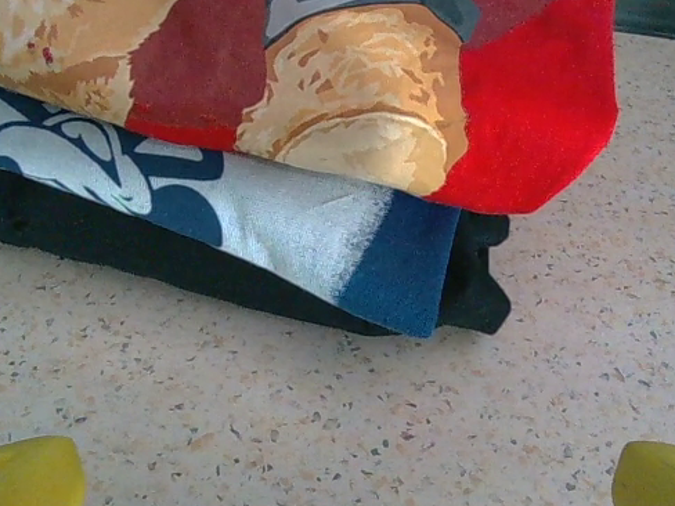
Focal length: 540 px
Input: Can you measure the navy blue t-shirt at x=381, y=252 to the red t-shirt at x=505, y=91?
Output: 54 mm
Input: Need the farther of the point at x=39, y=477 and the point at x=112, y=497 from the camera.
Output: the point at x=112, y=497
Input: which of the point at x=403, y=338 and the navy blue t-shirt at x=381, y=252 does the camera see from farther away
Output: the point at x=403, y=338
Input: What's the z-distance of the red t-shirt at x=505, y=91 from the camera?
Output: 136 mm
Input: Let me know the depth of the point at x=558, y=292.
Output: 223 mm
